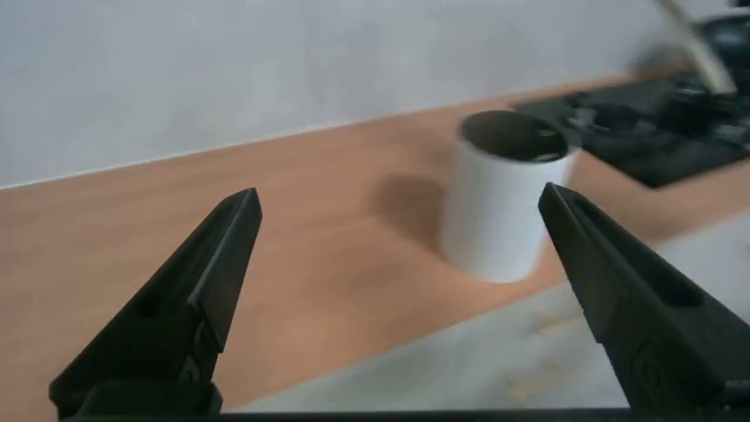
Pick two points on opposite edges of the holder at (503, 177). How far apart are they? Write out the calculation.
Real span ≈ 23.7 cm
Opposite edges: (468, 272), (528, 115)
Apparent span = √((528 − 468)² + (272 − 115)²) = 168 px
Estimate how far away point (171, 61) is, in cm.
70.8
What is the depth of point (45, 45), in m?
0.614
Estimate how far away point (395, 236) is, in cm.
62.0
